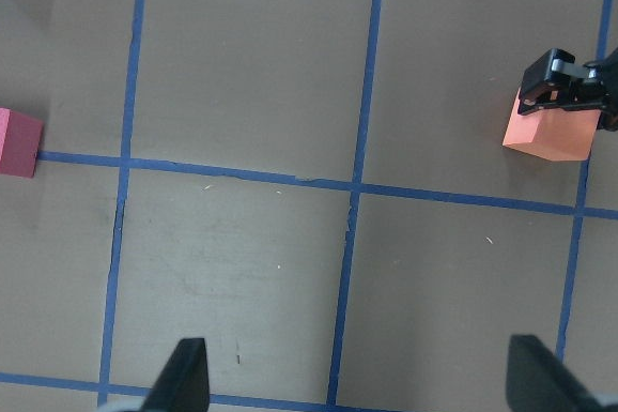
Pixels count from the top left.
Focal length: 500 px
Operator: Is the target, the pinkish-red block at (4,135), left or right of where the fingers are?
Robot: Left.
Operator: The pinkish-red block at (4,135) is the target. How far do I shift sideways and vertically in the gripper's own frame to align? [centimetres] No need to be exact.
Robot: Left 30 centimetres, up 6 centimetres.
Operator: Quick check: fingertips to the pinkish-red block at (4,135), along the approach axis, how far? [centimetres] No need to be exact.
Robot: 30 centimetres.
